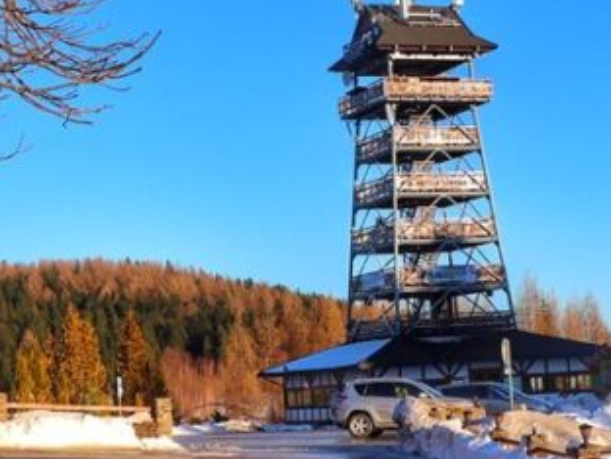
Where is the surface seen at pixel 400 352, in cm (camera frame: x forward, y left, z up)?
(6559, -416, -543)

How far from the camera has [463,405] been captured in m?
38.4

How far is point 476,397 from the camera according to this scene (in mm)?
51408

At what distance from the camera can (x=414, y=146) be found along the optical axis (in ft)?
226

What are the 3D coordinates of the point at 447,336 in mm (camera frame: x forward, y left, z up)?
(68124, -6460, -4904)

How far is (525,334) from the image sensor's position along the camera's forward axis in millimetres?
67510

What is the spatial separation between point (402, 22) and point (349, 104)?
4852mm

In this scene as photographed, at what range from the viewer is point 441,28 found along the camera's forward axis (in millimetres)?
72651

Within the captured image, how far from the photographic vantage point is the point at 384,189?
69.1 meters

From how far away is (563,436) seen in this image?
106ft

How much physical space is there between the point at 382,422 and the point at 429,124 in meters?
29.0

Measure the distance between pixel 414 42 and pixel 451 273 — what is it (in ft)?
37.1

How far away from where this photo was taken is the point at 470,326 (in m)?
68.8

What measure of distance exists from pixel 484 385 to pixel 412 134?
58.8ft

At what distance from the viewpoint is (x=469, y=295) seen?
69527 millimetres

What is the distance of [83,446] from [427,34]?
1593 inches

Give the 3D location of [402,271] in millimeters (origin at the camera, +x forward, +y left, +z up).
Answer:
(67950, -4403, -1934)

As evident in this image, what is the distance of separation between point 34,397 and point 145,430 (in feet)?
126
